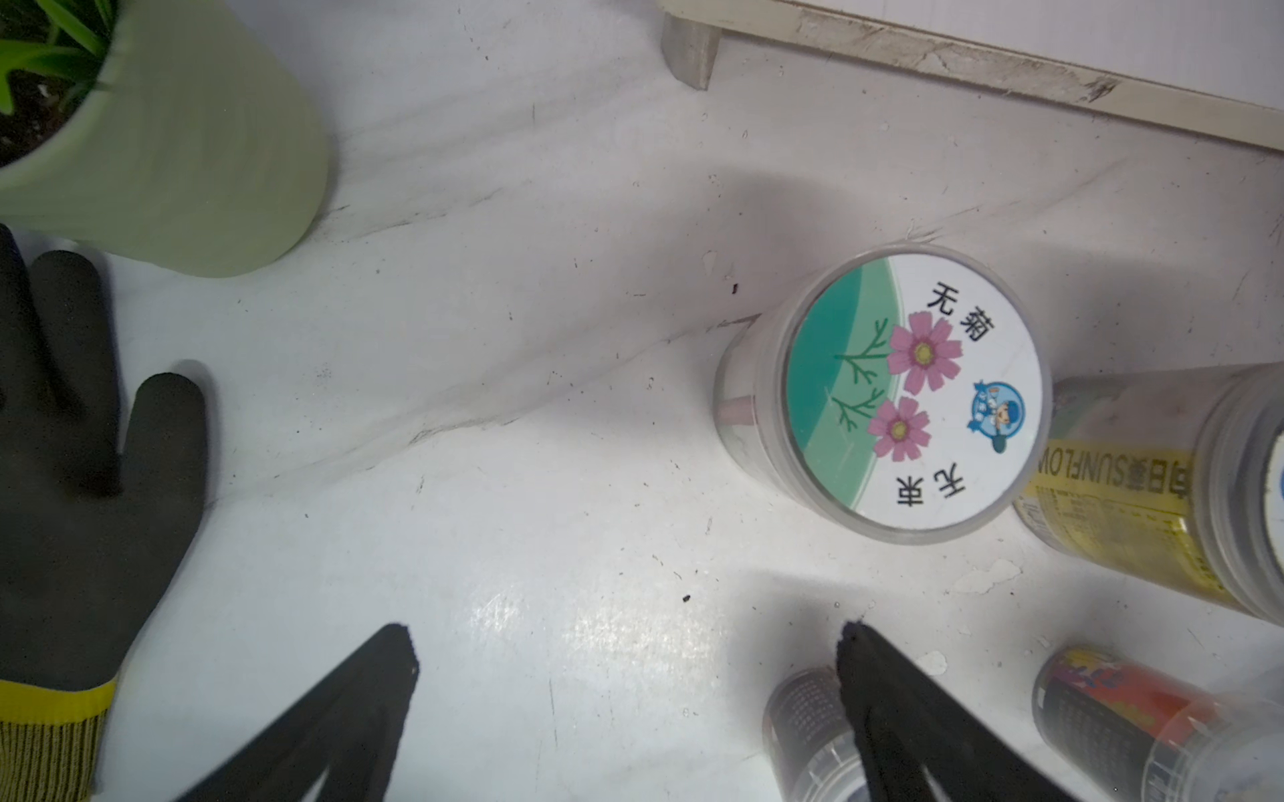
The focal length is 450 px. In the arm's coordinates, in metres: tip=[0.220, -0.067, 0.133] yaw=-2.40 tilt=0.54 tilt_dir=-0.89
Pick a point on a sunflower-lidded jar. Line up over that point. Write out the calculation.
Sunflower-lidded jar: at (885, 385)
Going straight down, the gripper lands at: (622, 528)
Gap right in the picture ≈ 0.074 m
Gap up in the picture ≈ 0.056 m
Picture right, in the arm's axes = (cos(yaw), sin(yaw)) = (cos(-2.40), sin(-2.40)) = (-0.737, -0.675)
Picture up, in the arm's axes = (-sin(yaw), cos(yaw)) = (0.675, -0.737)
Move = gap right · picture right + gap up · picture up = 0.074 · (-0.737, -0.675) + 0.056 · (0.675, -0.737) = (-0.017, -0.091) m
Goal = tip + move = (0.220, -0.067) + (-0.017, -0.091) = (0.203, -0.158) m
Distance to move = √((-0.017)² + (-0.091)²) = 0.093 m
Lined up before moving (within 0.02 m)? 0.093 ≥ 0.02, so no
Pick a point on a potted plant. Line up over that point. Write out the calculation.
Potted plant: at (167, 146)
Going straight down, the gripper lands at: (622, 528)
Gap right in the picture ≈ -0.141 m
Gap up in the picture ≈ 0.125 m
Picture right, in the arm's axes = (cos(yaw), sin(yaw)) = (cos(-2.40), sin(-2.40)) = (-0.737, -0.675)
Picture up, in the arm's axes = (-sin(yaw), cos(yaw)) = (0.675, -0.737)
Move = gap right · picture right + gap up · picture up = -0.141 · (-0.737, -0.675) + 0.125 · (0.675, -0.737) = (0.188, 0.003) m
Goal = tip + move = (0.220, -0.067) + (0.188, 0.003) = (0.408, -0.064) m
Distance to move = √(0.188² + 0.003²) = 0.188 m
Lined up before moving (within 0.02 m)? 0.188 ≥ 0.02, so no
